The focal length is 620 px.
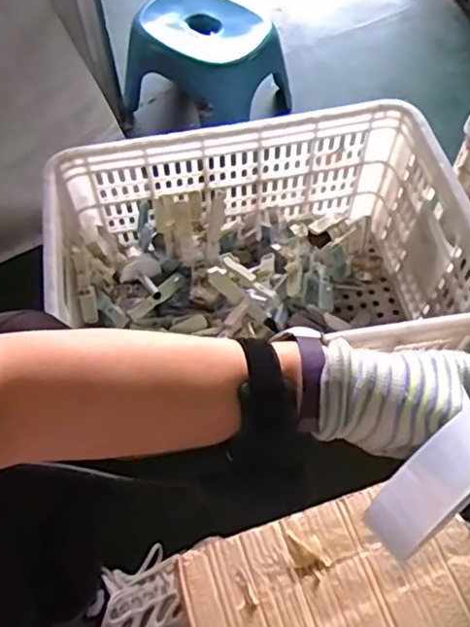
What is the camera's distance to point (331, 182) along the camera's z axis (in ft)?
3.157

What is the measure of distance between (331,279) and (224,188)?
216 millimetres

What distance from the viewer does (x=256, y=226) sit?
976mm

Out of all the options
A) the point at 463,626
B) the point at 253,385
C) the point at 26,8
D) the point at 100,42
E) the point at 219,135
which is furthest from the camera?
the point at 100,42

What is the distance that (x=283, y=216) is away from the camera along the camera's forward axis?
3.299ft

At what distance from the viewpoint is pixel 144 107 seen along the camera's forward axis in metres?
1.239

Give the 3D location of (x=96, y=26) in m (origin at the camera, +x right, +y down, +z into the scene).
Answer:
(-0.233, -0.482, 0.979)

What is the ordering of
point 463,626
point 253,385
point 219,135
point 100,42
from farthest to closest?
point 100,42 > point 219,135 > point 463,626 > point 253,385

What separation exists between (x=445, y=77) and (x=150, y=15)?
26.11 inches

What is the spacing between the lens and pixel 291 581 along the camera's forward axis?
0.566 metres

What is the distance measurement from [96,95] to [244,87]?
0.267 meters

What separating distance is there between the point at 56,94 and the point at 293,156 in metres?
0.421

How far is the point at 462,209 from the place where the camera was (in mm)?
767

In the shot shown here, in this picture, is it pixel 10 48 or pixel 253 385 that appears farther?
pixel 10 48

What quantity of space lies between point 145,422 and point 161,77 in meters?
0.973

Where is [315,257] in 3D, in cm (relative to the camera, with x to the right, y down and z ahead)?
(12.0, -8.7, 93.3)

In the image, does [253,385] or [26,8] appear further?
[26,8]

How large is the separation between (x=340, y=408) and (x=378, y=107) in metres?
0.579

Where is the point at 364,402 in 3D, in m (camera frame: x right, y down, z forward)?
(0.079, 0.053, 0.391)

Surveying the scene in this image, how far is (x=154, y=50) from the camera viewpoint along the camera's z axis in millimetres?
1092

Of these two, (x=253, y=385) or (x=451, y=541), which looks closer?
(x=253, y=385)

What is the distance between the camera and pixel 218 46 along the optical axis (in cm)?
113.0

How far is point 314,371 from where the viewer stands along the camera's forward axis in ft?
1.297
